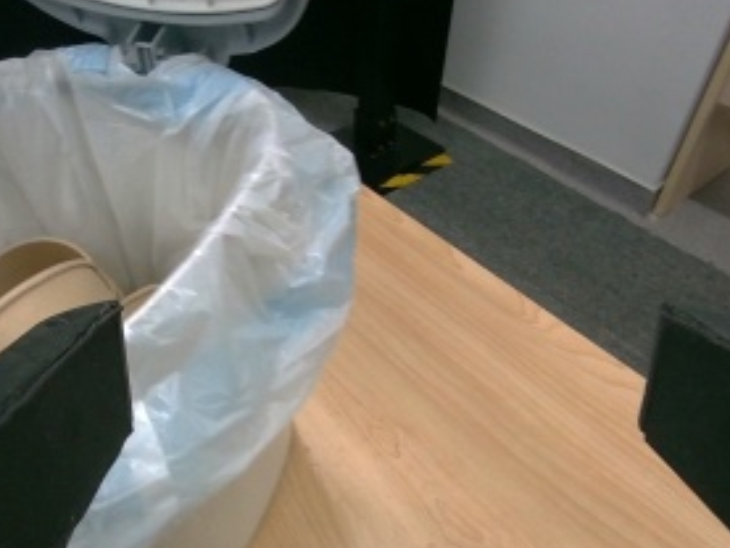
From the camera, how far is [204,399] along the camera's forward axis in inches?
6.98

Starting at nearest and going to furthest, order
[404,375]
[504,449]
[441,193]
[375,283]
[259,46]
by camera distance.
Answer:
[259,46] < [504,449] < [404,375] < [375,283] < [441,193]

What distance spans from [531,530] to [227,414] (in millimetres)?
257

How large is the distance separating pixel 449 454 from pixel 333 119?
1.51 metres

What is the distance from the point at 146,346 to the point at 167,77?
0.16 metres

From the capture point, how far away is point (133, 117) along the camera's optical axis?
274 mm

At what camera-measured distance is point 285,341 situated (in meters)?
0.23

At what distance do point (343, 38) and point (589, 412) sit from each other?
1.46m

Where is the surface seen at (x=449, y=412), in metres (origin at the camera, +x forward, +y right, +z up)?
(0.419, 0.061, -0.101)

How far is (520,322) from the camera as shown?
0.48 m

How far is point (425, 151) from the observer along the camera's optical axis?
1.75 meters

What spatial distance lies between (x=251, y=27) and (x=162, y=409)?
0.18 metres

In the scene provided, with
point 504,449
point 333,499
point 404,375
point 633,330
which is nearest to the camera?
point 333,499

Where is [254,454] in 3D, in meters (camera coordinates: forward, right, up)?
(0.197, -0.039, -0.063)

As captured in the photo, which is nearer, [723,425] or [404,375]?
[723,425]

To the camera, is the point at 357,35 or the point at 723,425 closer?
the point at 723,425

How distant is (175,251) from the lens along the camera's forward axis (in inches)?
13.13

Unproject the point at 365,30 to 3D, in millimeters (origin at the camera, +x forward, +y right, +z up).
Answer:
(1491, -2, 629)

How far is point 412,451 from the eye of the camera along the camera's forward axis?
39.6 cm

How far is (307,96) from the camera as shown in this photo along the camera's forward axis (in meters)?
1.88

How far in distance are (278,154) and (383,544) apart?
0.25m

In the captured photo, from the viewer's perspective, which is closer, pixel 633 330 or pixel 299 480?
pixel 299 480

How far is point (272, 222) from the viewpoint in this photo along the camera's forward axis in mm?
212
